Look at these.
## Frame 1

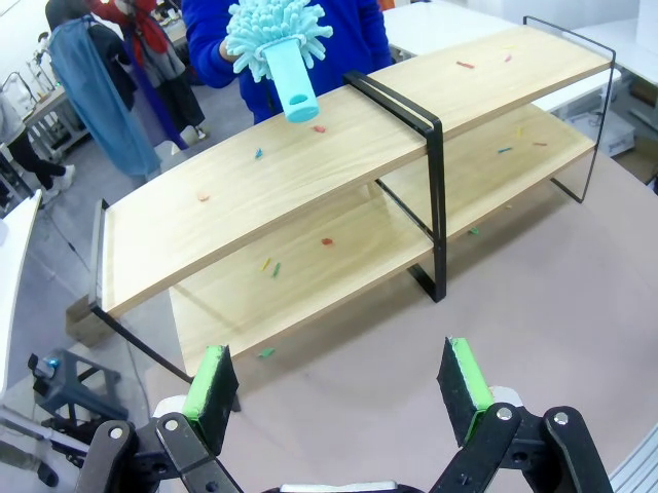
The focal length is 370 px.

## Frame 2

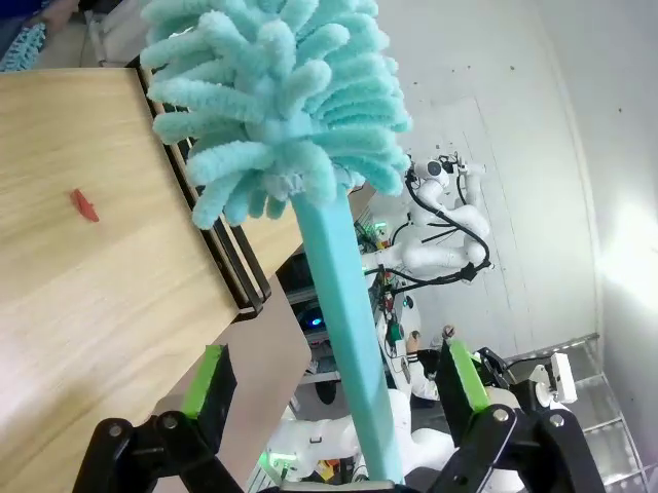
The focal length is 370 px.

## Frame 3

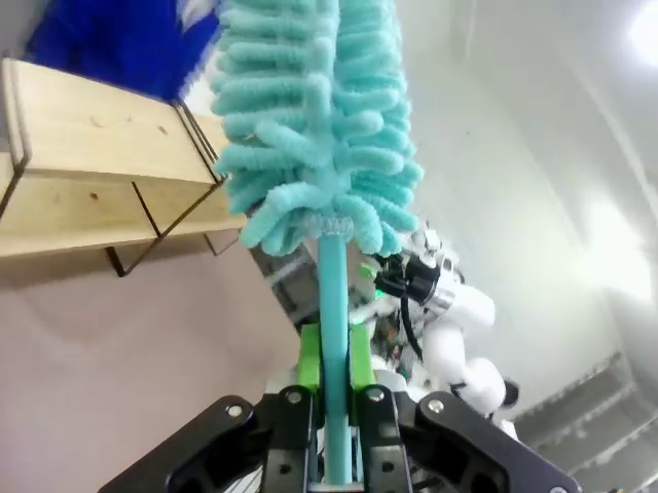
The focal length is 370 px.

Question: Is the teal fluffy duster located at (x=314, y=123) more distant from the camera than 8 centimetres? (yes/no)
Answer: Yes.

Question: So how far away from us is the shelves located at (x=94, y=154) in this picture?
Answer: 39.9 centimetres.

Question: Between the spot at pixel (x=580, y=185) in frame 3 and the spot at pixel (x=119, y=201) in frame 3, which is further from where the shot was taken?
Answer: The spot at pixel (x=580, y=185) in frame 3.

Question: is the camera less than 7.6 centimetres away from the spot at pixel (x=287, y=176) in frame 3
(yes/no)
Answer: No.

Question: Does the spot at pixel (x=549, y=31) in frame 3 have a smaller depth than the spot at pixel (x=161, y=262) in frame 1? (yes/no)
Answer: No.

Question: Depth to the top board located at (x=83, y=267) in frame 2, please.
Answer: 15.5 centimetres.

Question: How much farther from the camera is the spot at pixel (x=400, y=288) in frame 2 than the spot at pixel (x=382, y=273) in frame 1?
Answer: 194.2 centimetres.

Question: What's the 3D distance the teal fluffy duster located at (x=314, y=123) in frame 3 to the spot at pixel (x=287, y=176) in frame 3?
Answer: 1.7 centimetres.

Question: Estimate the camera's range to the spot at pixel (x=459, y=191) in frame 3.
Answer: 339.4 centimetres.

